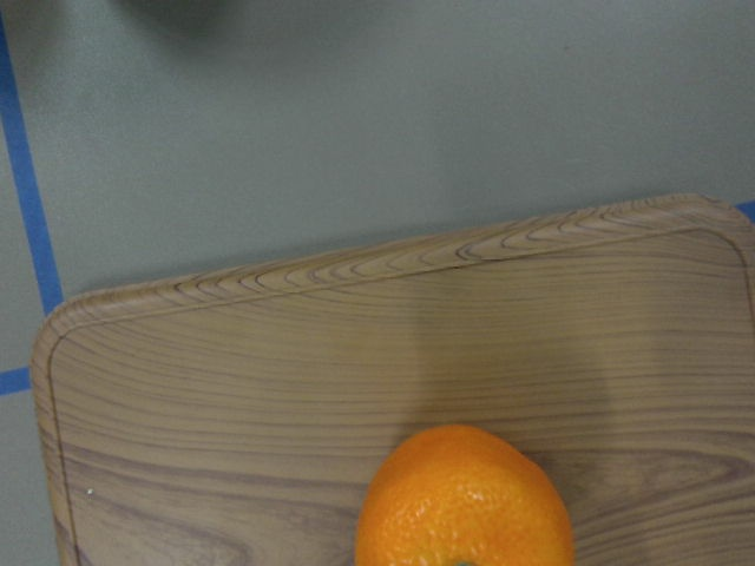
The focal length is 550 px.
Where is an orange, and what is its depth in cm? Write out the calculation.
Position in the image: (457, 498)
Edge pixels: (366, 495), (558, 495)
Size in pixels = 558 − 366 = 192 px
True size ≈ 6.2 cm
Depth = focal length × true size ÷ size in pixels = 550 × 6.2 ÷ 192 = 17.8 cm
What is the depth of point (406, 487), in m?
0.172
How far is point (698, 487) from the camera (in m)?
0.205
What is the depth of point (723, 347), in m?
0.205
